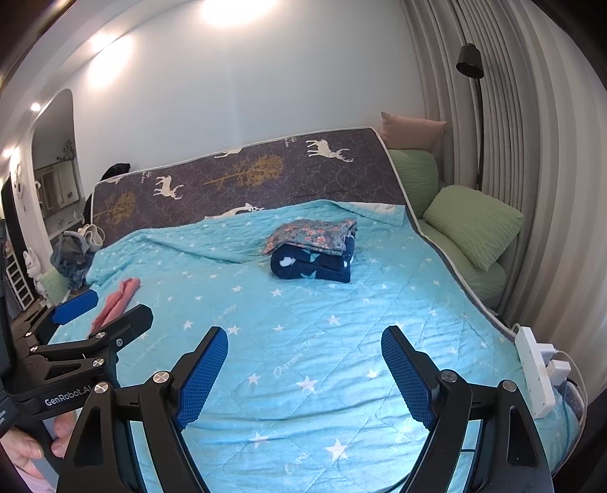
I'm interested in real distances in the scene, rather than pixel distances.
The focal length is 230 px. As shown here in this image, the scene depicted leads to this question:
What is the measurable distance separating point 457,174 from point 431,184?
0.189 metres

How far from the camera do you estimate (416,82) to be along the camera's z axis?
1.043 m

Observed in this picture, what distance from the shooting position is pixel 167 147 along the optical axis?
1.185m

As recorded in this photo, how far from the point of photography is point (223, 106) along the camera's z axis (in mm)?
1113

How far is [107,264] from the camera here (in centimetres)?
90.5

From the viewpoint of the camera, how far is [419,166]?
1.091m

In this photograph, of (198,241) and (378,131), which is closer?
(198,241)

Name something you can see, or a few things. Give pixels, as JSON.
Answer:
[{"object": "white power strip", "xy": [536, 372]}]

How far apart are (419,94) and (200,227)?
154.9 cm

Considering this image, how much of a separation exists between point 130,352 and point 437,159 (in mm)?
1625

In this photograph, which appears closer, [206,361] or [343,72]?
[206,361]

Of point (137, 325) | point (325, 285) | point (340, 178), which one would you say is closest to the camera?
point (137, 325)

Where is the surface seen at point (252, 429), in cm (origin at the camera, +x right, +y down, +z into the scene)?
(-6.6, 20.5, 23.8)

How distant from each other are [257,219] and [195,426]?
831 mm

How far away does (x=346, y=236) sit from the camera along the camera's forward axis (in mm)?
604

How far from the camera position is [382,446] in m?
0.213

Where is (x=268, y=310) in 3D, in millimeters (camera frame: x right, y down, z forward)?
(-75, 88, 469)

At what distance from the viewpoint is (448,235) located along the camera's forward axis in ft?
2.920
